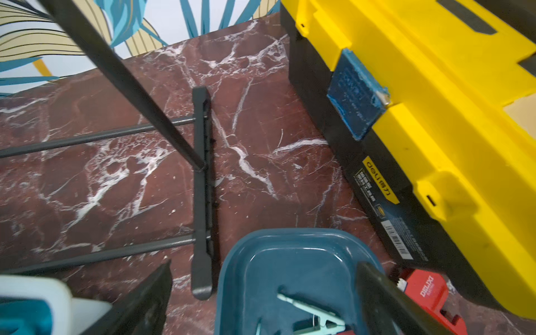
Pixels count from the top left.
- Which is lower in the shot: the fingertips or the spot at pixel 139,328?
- The spot at pixel 139,328
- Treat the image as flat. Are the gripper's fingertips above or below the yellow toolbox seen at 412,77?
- Below
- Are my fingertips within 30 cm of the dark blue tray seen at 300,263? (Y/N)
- Y
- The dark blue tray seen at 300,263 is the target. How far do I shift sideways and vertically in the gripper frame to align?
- Right: 4.7 cm / down: 12.8 cm
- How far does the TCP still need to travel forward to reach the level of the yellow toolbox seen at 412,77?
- 8.2 cm
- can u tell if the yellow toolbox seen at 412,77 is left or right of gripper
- Right
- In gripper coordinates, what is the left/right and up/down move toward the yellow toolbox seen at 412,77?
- Right: 10.3 cm / up: 8.0 cm
